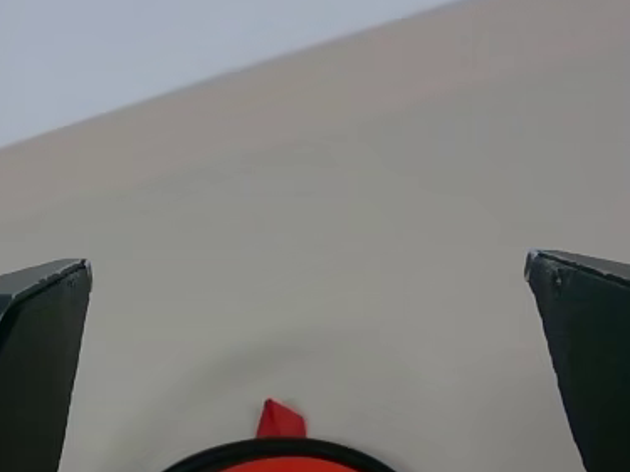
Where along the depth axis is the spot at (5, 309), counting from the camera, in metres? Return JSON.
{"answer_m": 0.070}

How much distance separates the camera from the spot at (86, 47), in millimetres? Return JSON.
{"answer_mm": 623}

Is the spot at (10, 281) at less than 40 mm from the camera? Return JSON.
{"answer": false}

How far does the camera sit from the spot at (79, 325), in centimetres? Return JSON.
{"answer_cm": 9.6}

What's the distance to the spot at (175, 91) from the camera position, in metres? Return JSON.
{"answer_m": 0.634}

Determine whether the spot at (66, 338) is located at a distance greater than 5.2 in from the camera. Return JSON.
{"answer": false}

